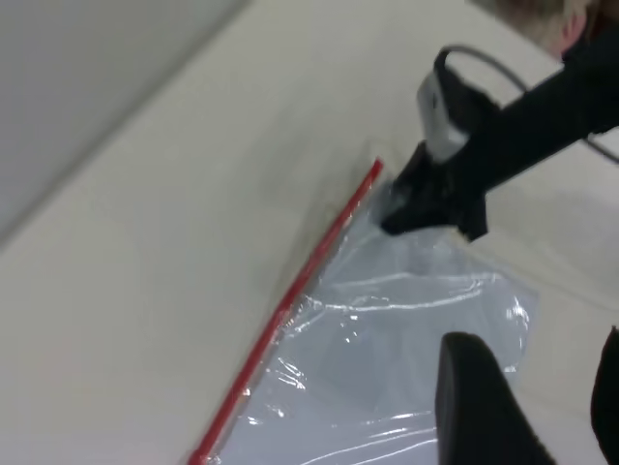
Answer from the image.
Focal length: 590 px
Operator: Does this frame include the zipper?
Robot: yes
Operator: farther from camera: pixel <174, 374> than pixel <290, 236>?
Robot: no
Operator: Point to the bag, then give the depth in centimetres.
Robot: <406, 349>, 56.8 cm
